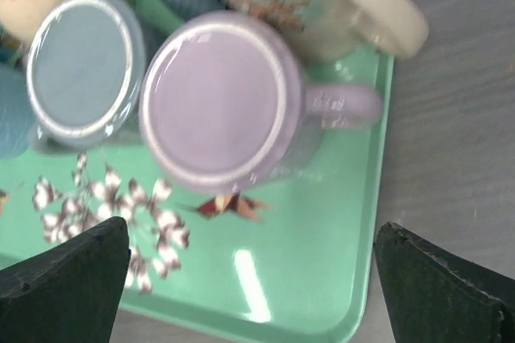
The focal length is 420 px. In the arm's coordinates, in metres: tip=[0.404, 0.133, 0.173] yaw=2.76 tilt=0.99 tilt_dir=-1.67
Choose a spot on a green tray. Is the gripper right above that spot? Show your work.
Green tray: pixel (265, 287)
Spot straight below the gripper: (343, 217)
Offset right in the picture ≈ -0.061 m
Offset up in the picture ≈ -0.052 m
Picture right, in the arm's axes = (cos(yaw), sin(yaw)) = (cos(2.76), sin(2.76)) = (-0.928, 0.372)
Picture up, in the arm's axes = (-sin(yaw), cos(yaw)) = (-0.372, -0.928)
Move = offset right × picture right + offset up × picture up = -0.061 × (-0.928, 0.372) + (-0.052) × (-0.372, -0.928) = (0.076, 0.026) m
Target = tip + move = (0.404, 0.133) + (0.076, 0.026) = (0.480, 0.159) m
Length of the move = √(0.076² + 0.026²) = 0.080 m
Lined up (within 0.02 m)? 0.080 ≥ 0.02, so no
